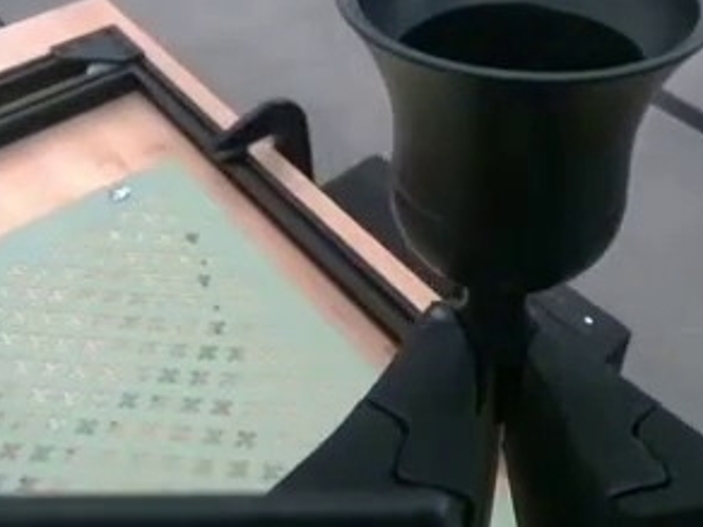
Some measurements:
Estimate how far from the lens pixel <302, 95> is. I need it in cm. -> About 212.7 cm
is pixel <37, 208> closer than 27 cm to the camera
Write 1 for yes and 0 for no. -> 0
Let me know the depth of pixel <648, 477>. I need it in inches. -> About 2.4 in
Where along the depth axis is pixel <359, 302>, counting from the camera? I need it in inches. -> About 19.4 in
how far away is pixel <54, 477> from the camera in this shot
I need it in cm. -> About 26.8 cm
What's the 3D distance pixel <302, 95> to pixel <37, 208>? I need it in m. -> About 1.598 m
